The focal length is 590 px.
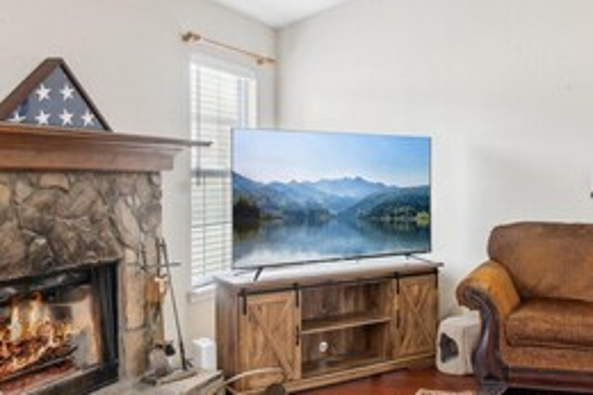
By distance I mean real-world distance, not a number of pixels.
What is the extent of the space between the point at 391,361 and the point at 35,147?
2.31 m

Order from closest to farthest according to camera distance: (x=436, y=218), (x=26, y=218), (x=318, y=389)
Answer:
(x=26, y=218) → (x=318, y=389) → (x=436, y=218)

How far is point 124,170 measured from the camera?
3311mm

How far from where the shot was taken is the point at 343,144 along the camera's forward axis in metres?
3.84

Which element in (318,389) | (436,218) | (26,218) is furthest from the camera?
(436,218)

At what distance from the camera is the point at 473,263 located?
13.8ft

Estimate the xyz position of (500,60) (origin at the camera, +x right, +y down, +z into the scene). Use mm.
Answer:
(1469, -995, 4032)

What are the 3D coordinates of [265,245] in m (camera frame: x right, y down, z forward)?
(-0.13, 0.28, 3.69)

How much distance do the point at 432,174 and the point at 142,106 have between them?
193 cm

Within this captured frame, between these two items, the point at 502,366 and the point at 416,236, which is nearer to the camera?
the point at 502,366

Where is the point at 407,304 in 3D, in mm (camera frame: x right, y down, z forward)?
(745, 706, 3869)

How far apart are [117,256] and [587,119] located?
2.98 meters

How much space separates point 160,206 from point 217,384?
3.35 feet

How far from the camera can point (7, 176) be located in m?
2.86

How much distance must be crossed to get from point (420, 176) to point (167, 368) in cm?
188

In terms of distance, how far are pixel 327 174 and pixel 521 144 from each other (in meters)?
1.40

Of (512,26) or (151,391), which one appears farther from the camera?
(512,26)

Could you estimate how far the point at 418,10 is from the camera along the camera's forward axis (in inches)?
169

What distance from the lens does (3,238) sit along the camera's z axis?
2840 mm

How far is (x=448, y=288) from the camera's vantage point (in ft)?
14.2

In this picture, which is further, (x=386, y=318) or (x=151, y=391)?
(x=386, y=318)

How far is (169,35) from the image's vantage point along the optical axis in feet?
12.6

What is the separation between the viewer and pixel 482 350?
3204mm
